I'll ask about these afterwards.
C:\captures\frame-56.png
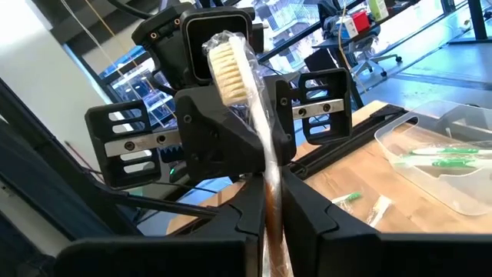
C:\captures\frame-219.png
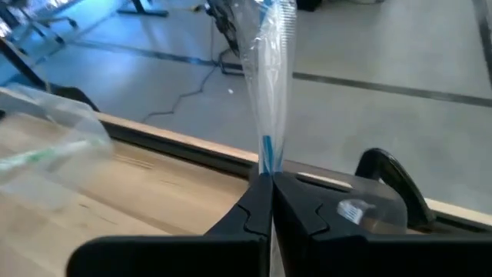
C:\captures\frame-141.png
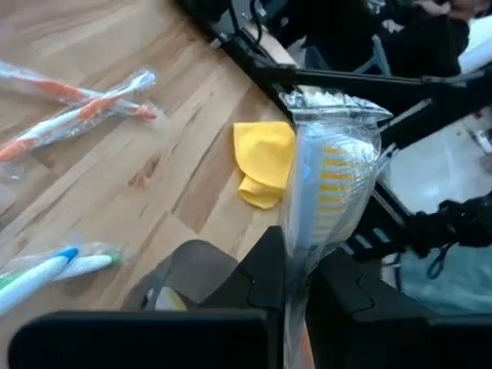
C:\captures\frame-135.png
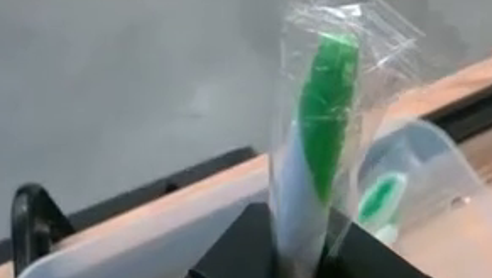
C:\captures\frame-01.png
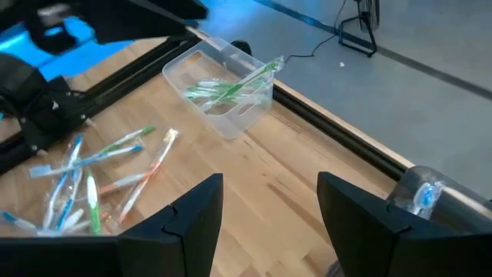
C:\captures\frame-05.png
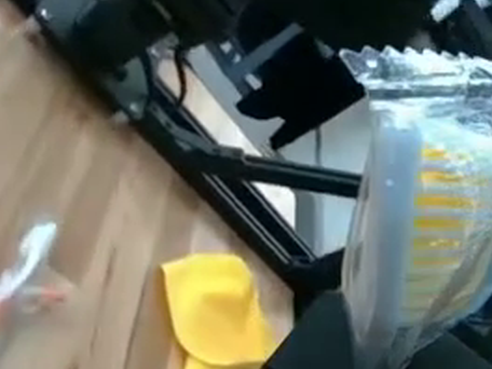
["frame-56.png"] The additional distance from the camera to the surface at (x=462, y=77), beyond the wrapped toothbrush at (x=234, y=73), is 201.3 cm.
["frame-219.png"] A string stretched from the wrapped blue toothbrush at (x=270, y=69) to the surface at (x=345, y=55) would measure 208.9 cm.
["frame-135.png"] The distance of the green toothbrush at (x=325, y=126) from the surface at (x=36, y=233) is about 21.6 cm.
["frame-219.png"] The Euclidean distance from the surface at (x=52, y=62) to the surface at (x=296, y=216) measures 321.0 cm.
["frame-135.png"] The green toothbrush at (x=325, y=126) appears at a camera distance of 7.4 cm.
